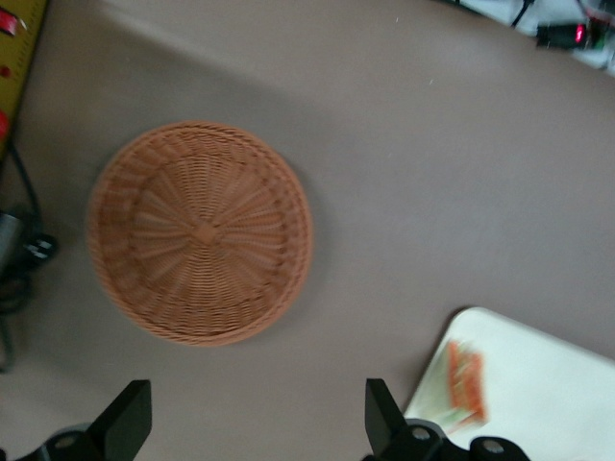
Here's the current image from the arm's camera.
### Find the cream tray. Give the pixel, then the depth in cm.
column 548, row 376, 55.4 cm

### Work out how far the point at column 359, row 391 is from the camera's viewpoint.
approximately 56.1 cm

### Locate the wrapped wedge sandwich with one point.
column 465, row 381

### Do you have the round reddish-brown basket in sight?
yep

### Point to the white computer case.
not found

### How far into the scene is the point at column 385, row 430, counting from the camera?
approximately 11.3 cm

